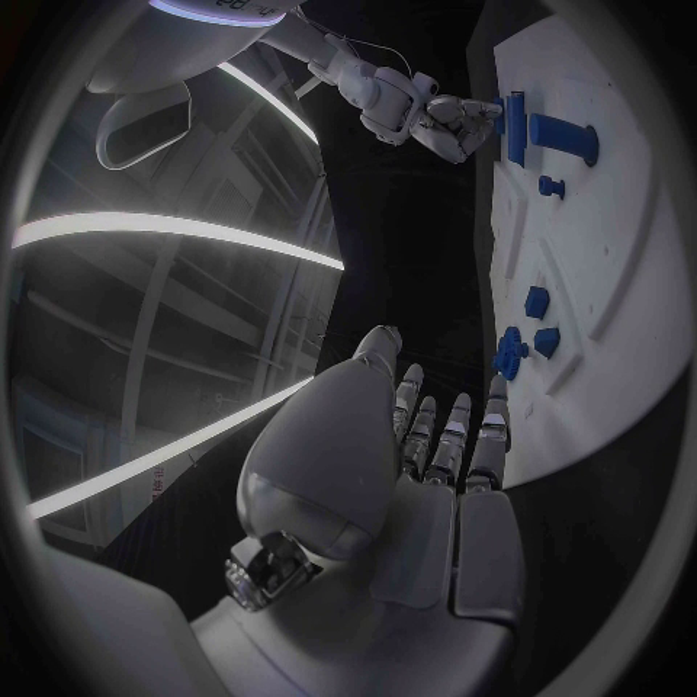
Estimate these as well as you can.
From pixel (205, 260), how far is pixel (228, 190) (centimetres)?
78 centimetres

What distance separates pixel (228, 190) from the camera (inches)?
It's about 71 inches away.

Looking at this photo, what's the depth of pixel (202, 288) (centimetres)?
Roughly 172 centimetres from the viewpoint.

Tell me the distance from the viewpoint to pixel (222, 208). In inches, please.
It's roughly 71 inches from the lens.

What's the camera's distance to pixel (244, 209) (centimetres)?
That's 206 centimetres.

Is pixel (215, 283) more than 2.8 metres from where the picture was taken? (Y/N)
N

